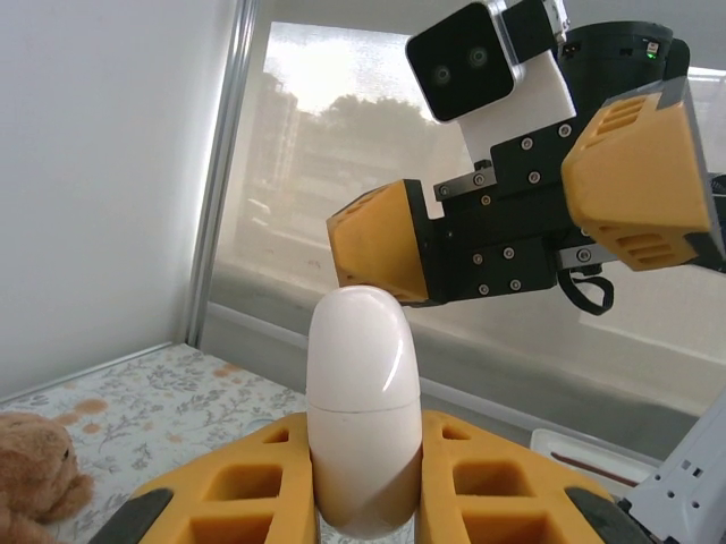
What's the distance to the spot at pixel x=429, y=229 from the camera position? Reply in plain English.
Relative to the camera, the spot at pixel x=429, y=229 sits at a depth of 22.2 cm.
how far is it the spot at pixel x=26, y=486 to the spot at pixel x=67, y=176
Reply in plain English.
Measured in 3D, the distance from the spot at pixel x=26, y=486 to the spot at pixel x=67, y=176 is 43.4 cm.
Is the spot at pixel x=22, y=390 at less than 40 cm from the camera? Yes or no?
no
